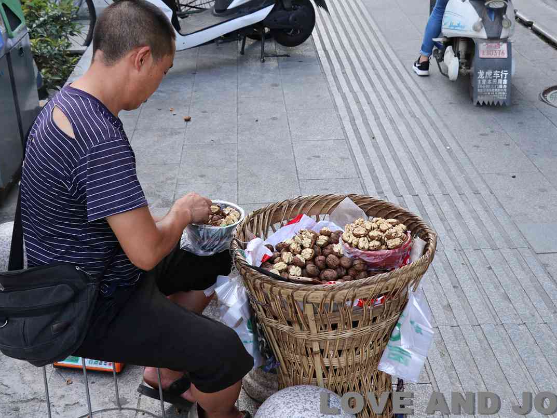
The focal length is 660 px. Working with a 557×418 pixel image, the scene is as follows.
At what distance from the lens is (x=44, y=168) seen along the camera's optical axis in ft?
6.77

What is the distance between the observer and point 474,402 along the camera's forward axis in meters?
2.85

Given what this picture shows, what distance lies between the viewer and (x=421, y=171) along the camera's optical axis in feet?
16.4

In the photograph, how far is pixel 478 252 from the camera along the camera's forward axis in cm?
398

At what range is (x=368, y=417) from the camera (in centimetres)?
262

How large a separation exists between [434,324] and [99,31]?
221 cm

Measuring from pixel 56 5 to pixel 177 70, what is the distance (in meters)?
1.43

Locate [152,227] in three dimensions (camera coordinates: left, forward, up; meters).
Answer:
(0.40, 2.10, -0.06)

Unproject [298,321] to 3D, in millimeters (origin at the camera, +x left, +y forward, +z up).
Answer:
(-70, 2328, -397)

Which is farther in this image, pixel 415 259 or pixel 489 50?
pixel 489 50

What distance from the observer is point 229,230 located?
273 cm

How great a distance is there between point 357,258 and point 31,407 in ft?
5.43

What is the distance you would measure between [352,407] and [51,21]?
19.3 feet

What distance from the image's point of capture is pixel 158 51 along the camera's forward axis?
2153 mm

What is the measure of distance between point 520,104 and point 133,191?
5002mm

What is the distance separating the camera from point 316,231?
2.79 meters

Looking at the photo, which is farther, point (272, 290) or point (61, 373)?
point (61, 373)

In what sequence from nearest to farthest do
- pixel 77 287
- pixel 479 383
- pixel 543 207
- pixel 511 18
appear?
1. pixel 77 287
2. pixel 479 383
3. pixel 543 207
4. pixel 511 18

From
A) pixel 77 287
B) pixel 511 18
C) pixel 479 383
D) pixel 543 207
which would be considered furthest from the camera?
pixel 511 18

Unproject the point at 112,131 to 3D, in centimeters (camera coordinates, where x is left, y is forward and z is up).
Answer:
(52, 205, 24)

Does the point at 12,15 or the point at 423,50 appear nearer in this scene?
the point at 12,15

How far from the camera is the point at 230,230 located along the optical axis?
2734 mm

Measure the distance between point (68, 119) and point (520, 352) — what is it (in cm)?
235
